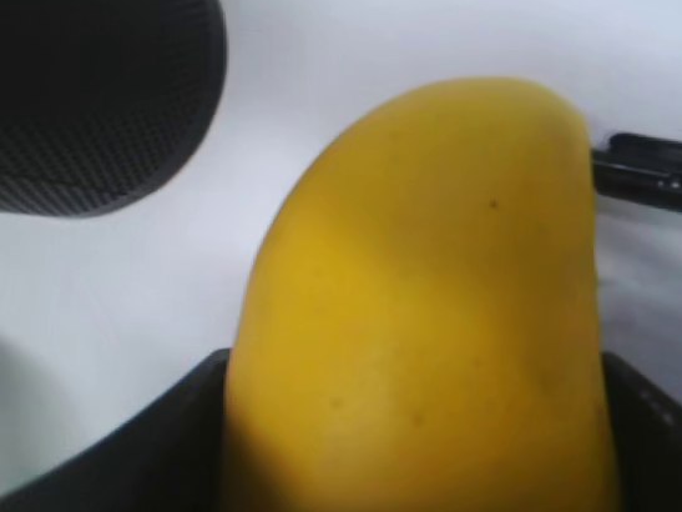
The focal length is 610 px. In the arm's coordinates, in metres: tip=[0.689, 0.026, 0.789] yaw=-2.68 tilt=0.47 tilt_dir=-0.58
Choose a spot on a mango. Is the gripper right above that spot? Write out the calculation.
Mango: at (424, 317)
Where the gripper would land: (412, 414)
Error right in the image: about 0.012 m
Error up in the image: about 0.023 m
Image right, in the arm's axes = (cos(yaw), sin(yaw)) = (cos(-2.68), sin(-2.68)) = (-0.895, -0.445)
Image up, in the arm's axes = (-sin(yaw), cos(yaw)) = (0.445, -0.895)
Move = error right * image right + error up * image up = 0.012 * (-0.895, -0.445) + 0.023 * (0.445, -0.895) = (-0.001, -0.026) m
Goal = tip + move = (0.689, 0.026) + (-0.001, -0.026) = (0.688, 0.000) m
Length of the move = sqrt((-0.001)^2 + (-0.026)^2) = 0.026 m
Lined up (within 0.02 m)? 0.026 >= 0.02, so no
